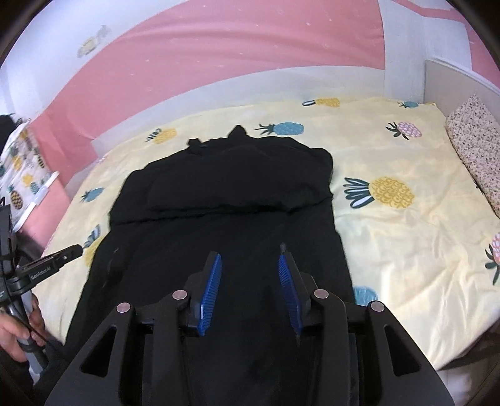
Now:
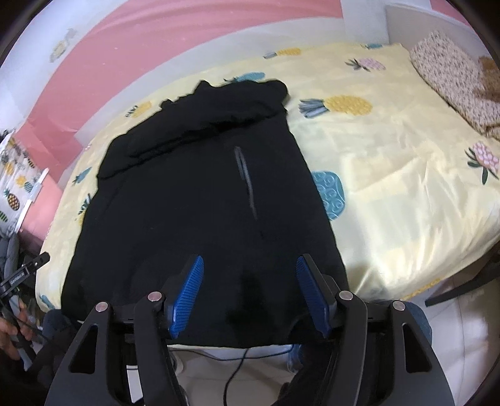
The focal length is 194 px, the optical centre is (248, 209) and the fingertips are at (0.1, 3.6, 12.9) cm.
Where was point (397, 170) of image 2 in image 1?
[427, 286]
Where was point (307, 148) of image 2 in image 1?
[352, 253]
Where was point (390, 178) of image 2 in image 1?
[420, 295]
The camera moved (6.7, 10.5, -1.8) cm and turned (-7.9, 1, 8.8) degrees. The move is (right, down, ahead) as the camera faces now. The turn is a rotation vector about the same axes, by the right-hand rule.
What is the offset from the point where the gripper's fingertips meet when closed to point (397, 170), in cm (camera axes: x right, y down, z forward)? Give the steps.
Same point in image 1: (427, 286)
Lens distortion: too large to triangulate
Depth by eye ≈ 21.2 cm
Right of the camera ≈ 21.5 cm
Down from the camera ≈ -5.7 cm
Offset = (right, down, depth) - fingertips = (21.5, -5.7, 21.2) - (0.1, 3.6, 12.9) = (21.4, -9.3, 8.3) cm
Is that point where the fingertips would close? no
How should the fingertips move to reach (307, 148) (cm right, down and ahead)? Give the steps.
Same point in image 1: (352, 253)
Lens distortion: too large to triangulate
Depth by eye ≈ 29.1 cm
Right of the camera ≈ 9.6 cm
Down from the camera ≈ -10.0 cm
Offset = (right, down, depth) - fingertips = (9.6, -10.0, 29.1) - (0.1, 3.6, 12.9) = (9.5, -13.6, 16.2) cm
Is that point where the fingertips would close? no
